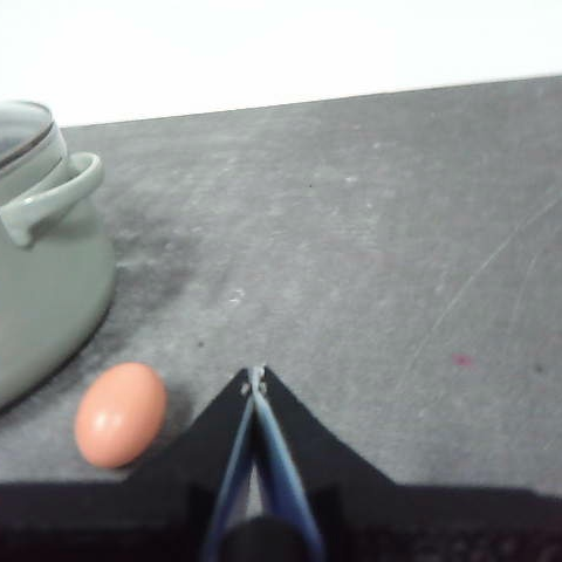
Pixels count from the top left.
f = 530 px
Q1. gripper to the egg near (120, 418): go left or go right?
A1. left

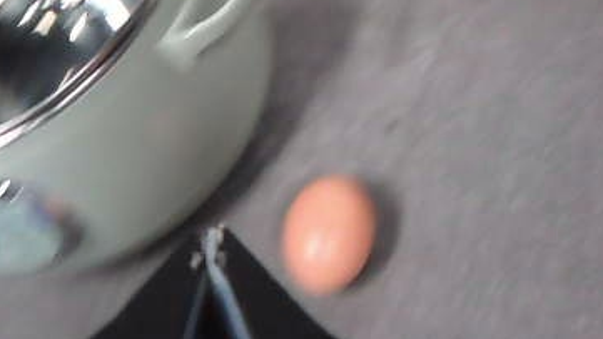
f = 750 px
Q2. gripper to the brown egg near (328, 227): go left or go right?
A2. right

